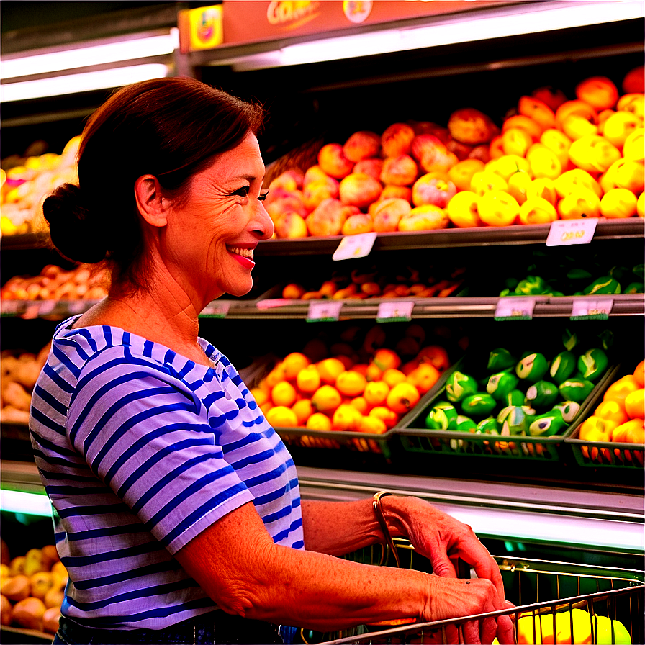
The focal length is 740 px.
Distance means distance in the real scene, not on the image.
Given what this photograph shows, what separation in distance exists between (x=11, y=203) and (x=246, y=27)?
1585 mm

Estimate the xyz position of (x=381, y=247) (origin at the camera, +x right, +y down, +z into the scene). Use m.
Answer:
(0.18, -0.23, 2.31)

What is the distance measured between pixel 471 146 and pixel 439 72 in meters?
0.29

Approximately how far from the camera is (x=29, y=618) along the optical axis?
281 cm

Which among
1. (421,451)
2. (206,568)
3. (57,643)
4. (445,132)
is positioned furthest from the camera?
(445,132)

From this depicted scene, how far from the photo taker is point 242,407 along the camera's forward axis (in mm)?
1282

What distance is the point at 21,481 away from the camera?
269cm

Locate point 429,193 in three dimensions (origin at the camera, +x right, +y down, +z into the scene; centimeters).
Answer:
(35, -42, 242)

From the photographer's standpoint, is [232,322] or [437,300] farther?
[232,322]

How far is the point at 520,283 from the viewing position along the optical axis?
7.51 feet

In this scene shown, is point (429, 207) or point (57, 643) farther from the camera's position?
point (429, 207)

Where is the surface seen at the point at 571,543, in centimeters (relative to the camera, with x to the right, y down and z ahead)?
(60, 53, 178)

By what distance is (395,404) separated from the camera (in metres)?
2.35

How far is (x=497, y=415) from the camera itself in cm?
222

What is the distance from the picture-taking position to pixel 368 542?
55.9 inches

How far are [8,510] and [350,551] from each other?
1.68 m

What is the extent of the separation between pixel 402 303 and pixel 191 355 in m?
1.09

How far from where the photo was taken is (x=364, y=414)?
7.84ft

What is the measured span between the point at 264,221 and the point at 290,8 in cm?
134

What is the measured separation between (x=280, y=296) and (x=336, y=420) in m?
0.56

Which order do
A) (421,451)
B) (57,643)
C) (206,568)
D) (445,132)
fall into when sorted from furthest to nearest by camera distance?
(445,132) → (421,451) → (57,643) → (206,568)

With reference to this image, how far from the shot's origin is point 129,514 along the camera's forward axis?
3.60ft

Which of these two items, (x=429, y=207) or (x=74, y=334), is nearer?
(x=74, y=334)
